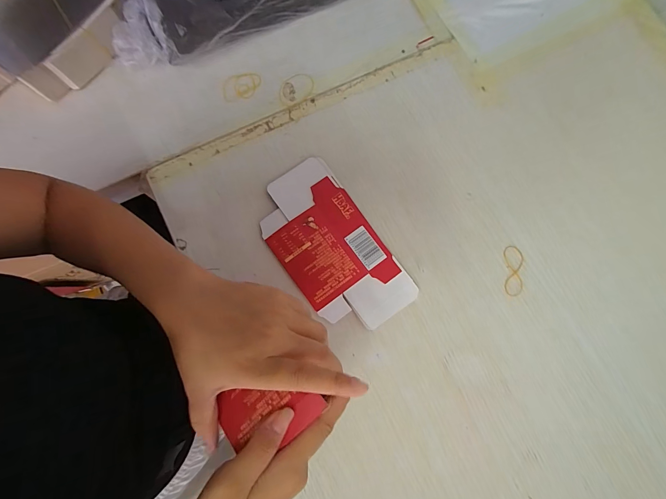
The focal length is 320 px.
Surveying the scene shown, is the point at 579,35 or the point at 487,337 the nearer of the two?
the point at 487,337

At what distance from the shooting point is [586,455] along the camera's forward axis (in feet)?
1.07

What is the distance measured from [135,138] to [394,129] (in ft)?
1.02

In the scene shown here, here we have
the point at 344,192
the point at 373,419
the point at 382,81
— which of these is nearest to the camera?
the point at 373,419

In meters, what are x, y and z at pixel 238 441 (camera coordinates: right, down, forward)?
(-0.067, 0.137, 0.228)

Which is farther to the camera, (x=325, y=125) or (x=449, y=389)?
(x=325, y=125)

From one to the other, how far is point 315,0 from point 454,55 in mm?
190

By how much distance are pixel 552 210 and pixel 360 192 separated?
22.8 centimetres

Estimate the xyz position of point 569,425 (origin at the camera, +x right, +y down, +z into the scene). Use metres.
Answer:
(0.245, 0.182, 0.332)

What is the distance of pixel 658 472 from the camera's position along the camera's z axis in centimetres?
32.0

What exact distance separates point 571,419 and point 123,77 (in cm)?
63.9

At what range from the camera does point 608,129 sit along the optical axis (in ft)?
1.29

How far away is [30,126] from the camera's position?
37.8 cm

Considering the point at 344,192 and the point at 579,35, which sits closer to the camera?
the point at 344,192

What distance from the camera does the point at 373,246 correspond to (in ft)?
1.17

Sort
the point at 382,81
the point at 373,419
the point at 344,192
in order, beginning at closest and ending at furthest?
the point at 373,419
the point at 344,192
the point at 382,81

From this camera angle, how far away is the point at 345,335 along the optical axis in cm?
33.8

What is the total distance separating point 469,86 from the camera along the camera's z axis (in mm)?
406

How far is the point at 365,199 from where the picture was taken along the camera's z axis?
0.37m

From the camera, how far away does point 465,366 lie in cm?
34.0

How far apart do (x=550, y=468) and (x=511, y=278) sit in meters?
0.20

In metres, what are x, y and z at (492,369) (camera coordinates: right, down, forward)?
(0.169, 0.127, 0.339)

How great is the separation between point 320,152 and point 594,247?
0.34 metres
